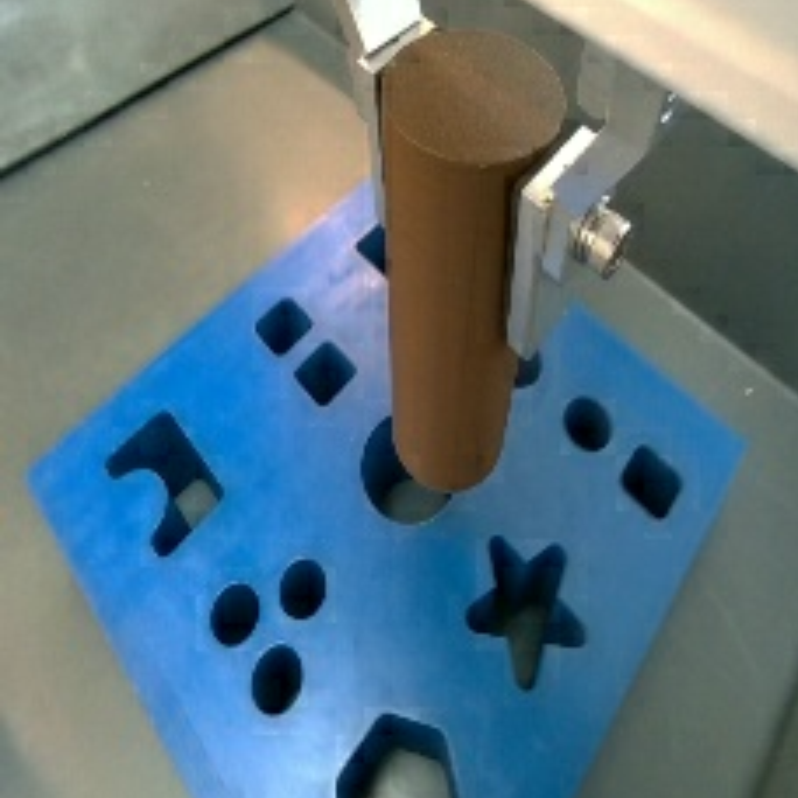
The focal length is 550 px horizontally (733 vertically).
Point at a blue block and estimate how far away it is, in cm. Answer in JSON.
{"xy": [278, 635], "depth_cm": 20.7}
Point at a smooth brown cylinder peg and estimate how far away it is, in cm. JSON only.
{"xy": [463, 113], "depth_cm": 11.2}
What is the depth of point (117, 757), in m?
0.233
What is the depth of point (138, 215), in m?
0.386
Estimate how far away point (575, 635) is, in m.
0.216
